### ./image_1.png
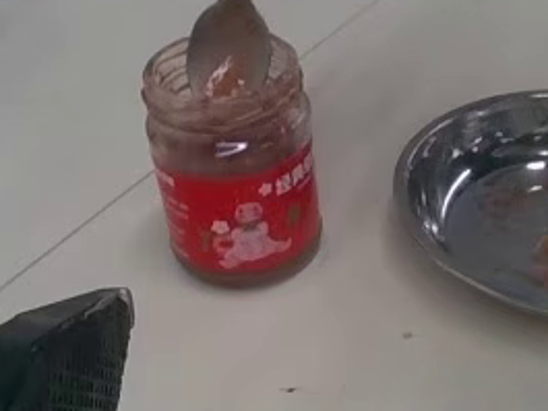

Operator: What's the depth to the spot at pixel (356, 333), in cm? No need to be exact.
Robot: 28
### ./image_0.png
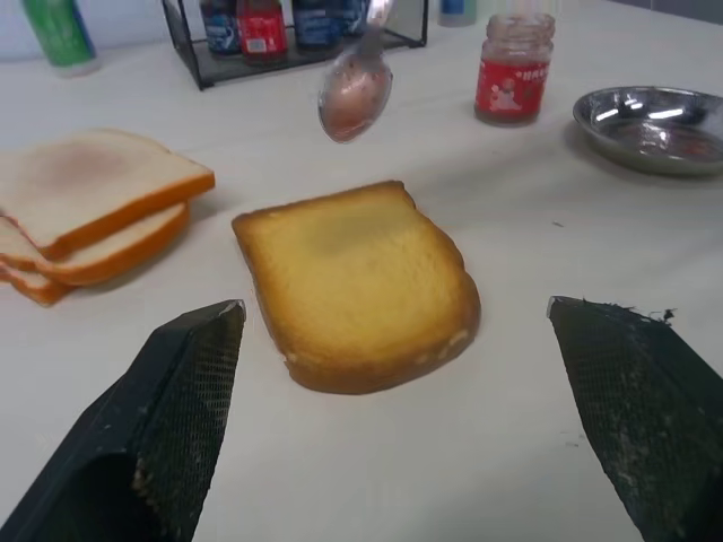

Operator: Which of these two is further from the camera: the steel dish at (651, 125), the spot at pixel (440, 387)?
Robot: steel dish at (651, 125)
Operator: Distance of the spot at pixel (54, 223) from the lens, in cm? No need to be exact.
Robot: 24
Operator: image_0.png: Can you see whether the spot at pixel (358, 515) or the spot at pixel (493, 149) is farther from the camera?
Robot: spot at pixel (493, 149)
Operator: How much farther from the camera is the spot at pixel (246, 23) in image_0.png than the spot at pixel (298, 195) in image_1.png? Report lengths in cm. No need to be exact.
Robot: 21
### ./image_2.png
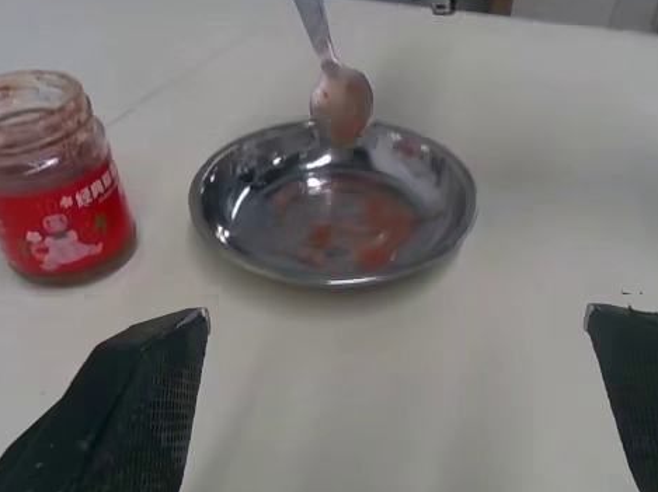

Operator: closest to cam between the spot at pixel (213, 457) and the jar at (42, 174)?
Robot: spot at pixel (213, 457)
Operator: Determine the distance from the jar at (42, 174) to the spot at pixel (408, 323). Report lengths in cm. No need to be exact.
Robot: 16
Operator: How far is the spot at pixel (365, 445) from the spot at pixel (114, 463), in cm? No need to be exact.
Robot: 14
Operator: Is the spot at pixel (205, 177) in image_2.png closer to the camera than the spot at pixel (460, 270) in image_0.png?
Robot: no
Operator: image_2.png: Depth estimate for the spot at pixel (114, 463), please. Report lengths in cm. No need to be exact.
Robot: 6
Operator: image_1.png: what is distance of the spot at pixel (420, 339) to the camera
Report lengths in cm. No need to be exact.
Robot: 28
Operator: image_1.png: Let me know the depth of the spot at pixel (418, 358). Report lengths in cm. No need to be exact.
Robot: 27
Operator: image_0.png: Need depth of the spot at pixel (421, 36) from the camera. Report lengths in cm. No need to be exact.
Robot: 59
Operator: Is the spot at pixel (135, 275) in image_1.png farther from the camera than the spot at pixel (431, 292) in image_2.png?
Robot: yes
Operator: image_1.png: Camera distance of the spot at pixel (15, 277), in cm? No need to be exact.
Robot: 32
